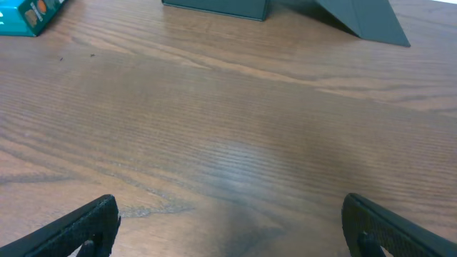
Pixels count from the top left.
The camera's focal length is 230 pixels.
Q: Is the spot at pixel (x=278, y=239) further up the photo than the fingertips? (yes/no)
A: No
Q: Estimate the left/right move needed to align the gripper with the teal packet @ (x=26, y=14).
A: 26 cm to the left
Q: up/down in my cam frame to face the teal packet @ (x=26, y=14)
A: Up
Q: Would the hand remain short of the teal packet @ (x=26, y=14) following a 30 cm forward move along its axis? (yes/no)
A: No
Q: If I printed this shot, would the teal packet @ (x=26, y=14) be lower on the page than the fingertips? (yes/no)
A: No
